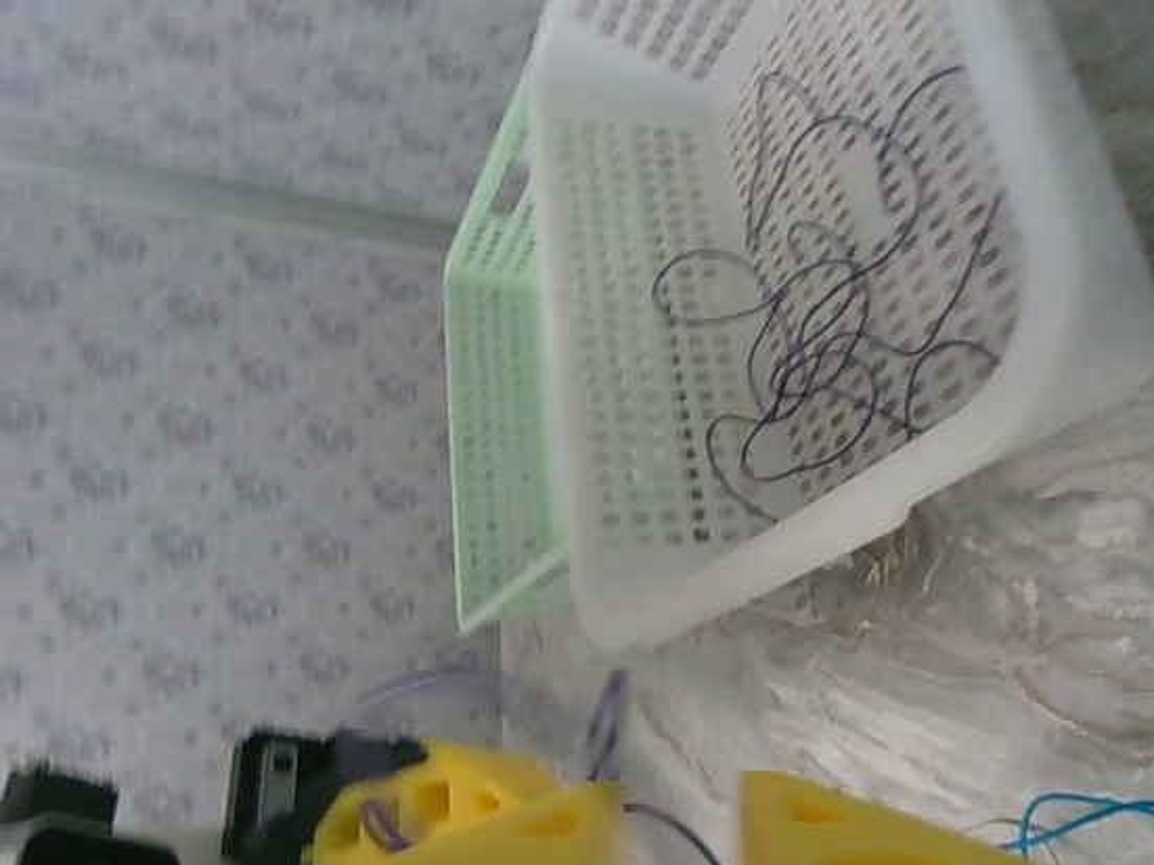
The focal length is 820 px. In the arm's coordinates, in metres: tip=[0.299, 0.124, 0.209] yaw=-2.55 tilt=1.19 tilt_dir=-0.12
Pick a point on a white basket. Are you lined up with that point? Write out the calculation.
White basket: at (742, 451)
Spot straight below the gripper: right of the image
Offset right in the image ≈ -0.238 m
Offset up in the image ≈ 0.124 m
Image right, in the arm's axes = (cos(yaw), sin(yaw)) = (cos(-2.55), sin(-2.55)) = (-0.830, -0.558)
Image up, in the arm's axes = (-sin(yaw), cos(yaw)) = (0.558, -0.830)
Move = offset right * image right + offset up * image up = -0.238 * (-0.830, -0.558) + 0.124 * (0.558, -0.830) = (0.267, 0.030) m
New position = tip + move = (0.299, 0.124) + (0.267, 0.030) = (0.566, 0.154) m
Distance to move = sqrt(0.267^2 + 0.030^2) = 0.269 m
Lined up (within 0.02 m)? 0.269 >= 0.02, so no
